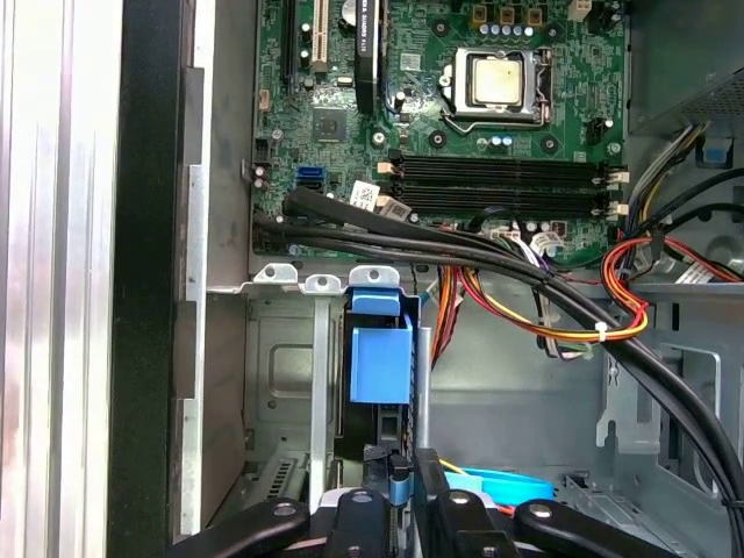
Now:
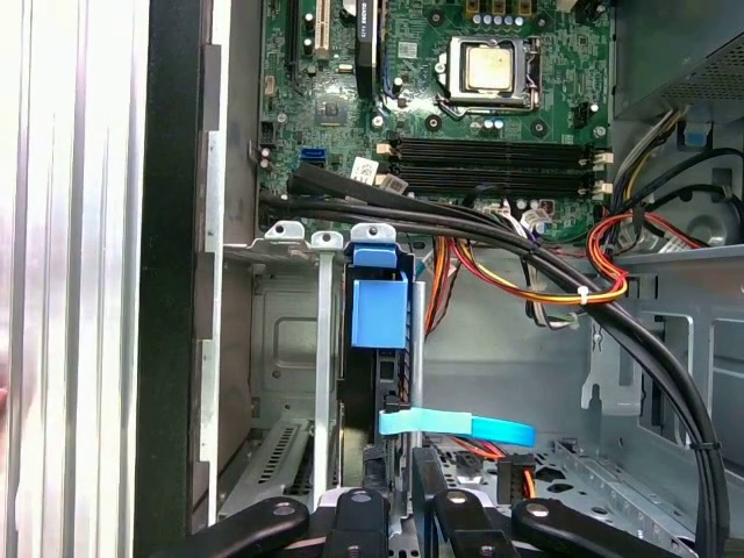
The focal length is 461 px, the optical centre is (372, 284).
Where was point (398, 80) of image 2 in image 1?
[400, 94]
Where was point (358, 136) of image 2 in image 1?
[358, 153]
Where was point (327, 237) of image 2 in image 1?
[323, 281]
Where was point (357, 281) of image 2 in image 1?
[356, 330]
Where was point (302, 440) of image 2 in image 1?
[299, 478]
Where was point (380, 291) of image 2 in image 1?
[382, 340]
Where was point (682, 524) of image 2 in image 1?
out of view
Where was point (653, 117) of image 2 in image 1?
[671, 133]
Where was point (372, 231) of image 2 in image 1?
[373, 275]
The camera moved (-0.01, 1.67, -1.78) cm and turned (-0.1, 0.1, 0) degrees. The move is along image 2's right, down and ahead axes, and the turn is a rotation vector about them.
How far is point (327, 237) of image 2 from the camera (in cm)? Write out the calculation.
In image 1: (323, 281)
Lens distortion: small
Without the rotation = (323, 281) rotated by (0.1, -0.1, 0) degrees = (322, 280)
Disparity in y = 280 - 237 = 43 px
Pixels from centre = 280 - 284 = -4 px
Depth = (focal length × move down - pixels from centre × move ahead) / disparity = (461 × 1.67 - (-4) × (-1.78)) / 43 = (769.87 - 7.12) / 43 = 762.75 / 43 = 17.7 cm
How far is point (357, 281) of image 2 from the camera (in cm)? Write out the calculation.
In image 1: (356, 330)
Lens distortion: small
Without the rotation = (356, 330) rotated by (0.1, -0.1, 0) degrees = (355, 329)
Disparity in y = 329 - 281 = 48 px
Pixels from centre = 329 - 284 = 45 px
Depth = (focal length × move down - pixels from centre × move ahead) / disparity = (461 × 1.67 - 45 × (-1.78)) / 48 = (769.87 - (-80.1)) / 48 = 849.97 / 48 = 17.7 cm
